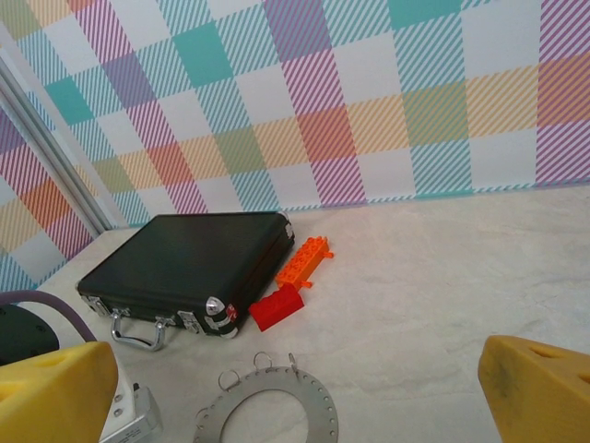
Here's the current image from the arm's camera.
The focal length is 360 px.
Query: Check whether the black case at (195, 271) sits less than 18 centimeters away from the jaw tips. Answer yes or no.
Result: No
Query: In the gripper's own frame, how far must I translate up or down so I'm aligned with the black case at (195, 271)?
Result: 20.2 centimeters down
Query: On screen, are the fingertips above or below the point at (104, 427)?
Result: Above
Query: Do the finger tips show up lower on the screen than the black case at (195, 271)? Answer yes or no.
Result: Yes
